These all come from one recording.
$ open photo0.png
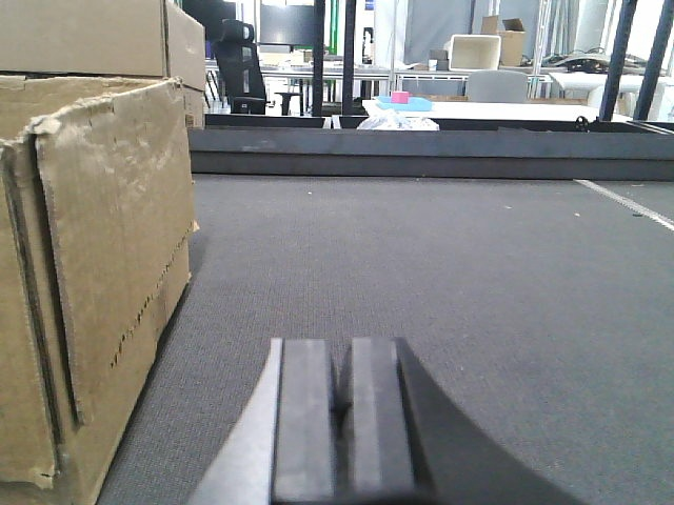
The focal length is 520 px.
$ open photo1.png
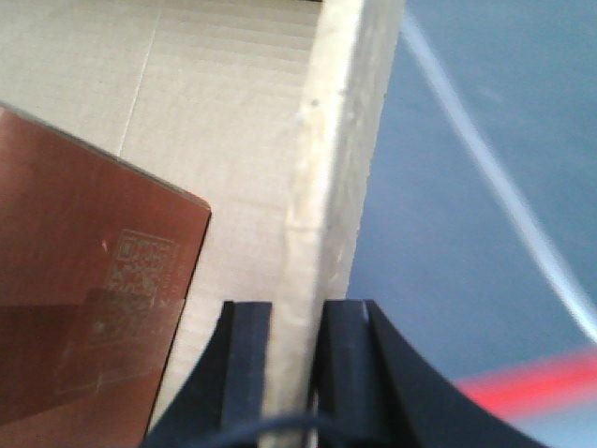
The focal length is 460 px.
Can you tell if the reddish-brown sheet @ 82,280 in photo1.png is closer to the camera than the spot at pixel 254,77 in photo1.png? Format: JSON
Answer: {"answer": true}
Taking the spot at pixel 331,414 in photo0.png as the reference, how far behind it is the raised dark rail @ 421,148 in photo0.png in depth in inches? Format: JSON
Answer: {"answer_in": 32.7}
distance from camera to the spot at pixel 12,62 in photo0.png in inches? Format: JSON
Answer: {"answer_in": 34.3}
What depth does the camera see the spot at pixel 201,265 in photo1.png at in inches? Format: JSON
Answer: {"answer_in": 9.3}
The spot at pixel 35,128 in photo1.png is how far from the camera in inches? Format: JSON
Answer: {"answer_in": 5.3}
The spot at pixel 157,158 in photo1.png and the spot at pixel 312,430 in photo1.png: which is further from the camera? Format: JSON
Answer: {"answer": "spot at pixel 157,158 in photo1.png"}
